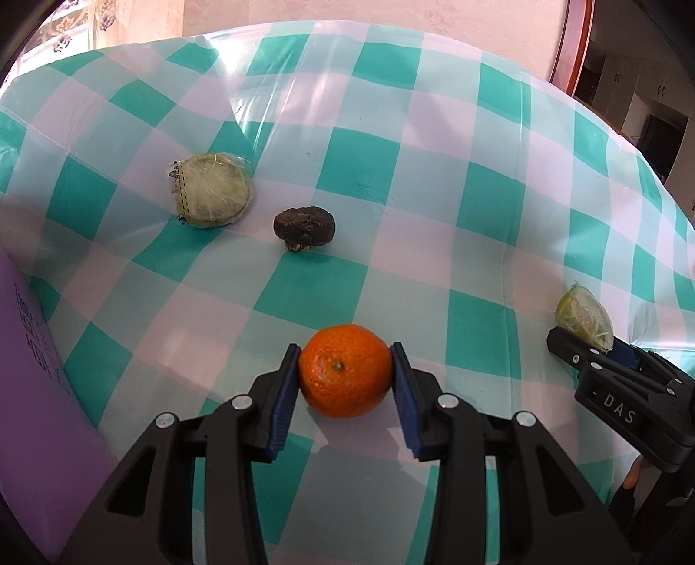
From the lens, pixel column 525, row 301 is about 0.174 m away.
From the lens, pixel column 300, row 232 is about 0.160 m away.
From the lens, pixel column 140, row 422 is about 0.093 m away.
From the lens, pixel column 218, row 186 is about 0.170 m away.
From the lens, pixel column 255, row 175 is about 0.205 m away.
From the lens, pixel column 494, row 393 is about 0.128 m away.
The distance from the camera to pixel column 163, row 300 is 0.141 m.
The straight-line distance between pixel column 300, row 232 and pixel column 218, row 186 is 0.077 m.
